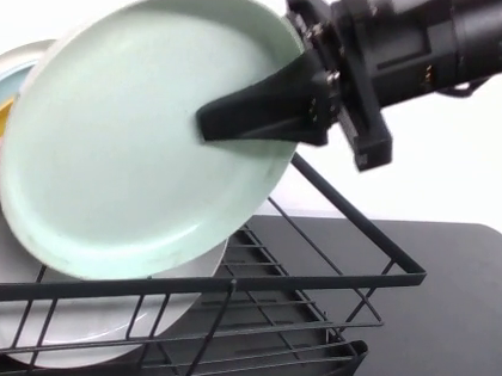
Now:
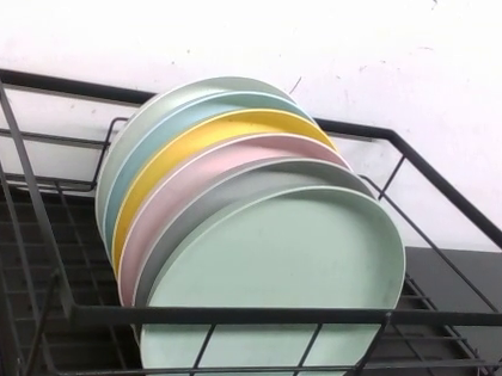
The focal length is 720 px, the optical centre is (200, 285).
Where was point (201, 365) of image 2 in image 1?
[45, 343]
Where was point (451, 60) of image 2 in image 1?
hidden
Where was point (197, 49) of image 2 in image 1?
[33, 10]
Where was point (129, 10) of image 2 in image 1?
out of view
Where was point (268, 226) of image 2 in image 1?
[109, 195]
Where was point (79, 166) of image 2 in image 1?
out of view
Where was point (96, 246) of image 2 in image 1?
out of view
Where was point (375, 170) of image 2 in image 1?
hidden
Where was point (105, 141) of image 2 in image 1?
out of view
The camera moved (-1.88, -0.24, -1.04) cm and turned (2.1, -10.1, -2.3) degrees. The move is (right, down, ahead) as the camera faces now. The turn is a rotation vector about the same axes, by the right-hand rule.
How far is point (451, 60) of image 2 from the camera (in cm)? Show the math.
Same point in image 1: hidden, so can't triangulate
Depth ≈ 73.3 cm
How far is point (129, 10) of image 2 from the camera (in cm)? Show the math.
Same point in image 1: out of view, so can't triangulate
Depth ≈ 59.6 cm
